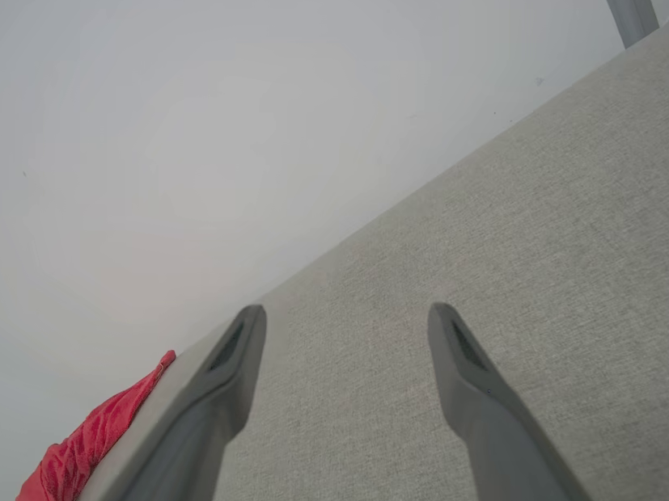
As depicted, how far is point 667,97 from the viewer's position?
0.270 metres

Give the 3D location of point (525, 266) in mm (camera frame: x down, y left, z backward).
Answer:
(10, -120, -252)

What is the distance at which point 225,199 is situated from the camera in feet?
2.071

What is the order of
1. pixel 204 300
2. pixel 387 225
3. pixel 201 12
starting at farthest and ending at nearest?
pixel 204 300 > pixel 201 12 > pixel 387 225

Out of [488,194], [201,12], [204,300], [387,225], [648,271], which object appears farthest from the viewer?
[204,300]

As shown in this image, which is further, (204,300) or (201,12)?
(204,300)

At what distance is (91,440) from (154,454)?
592 mm

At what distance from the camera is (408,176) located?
0.601 meters

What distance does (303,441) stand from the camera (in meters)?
0.283

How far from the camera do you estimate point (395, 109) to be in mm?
551

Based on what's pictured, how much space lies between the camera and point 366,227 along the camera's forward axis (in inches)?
17.86

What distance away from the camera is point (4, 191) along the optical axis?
63.9 cm

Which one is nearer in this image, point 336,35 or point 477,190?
point 477,190

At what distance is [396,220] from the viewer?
41.5 centimetres

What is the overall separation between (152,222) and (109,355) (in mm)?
357

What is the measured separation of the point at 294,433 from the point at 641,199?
0.887ft

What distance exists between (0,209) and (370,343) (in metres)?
0.692

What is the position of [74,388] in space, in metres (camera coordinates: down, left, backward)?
(0.306, 0.574, -0.892)

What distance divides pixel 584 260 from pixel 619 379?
72 mm

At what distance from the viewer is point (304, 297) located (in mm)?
426

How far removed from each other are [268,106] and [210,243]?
25.2 cm

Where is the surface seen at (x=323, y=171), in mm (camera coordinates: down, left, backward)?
(-118, 15, -602)

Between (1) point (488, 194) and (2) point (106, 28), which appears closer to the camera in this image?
(1) point (488, 194)
